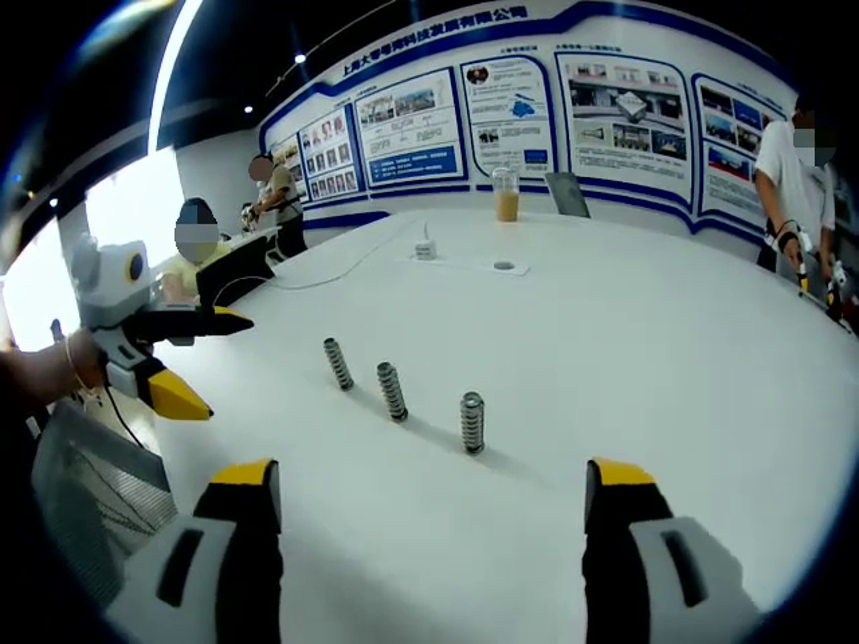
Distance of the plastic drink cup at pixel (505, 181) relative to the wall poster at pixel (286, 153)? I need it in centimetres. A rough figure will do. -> about 398 cm
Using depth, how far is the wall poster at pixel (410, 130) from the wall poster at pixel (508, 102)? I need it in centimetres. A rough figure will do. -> about 96 cm
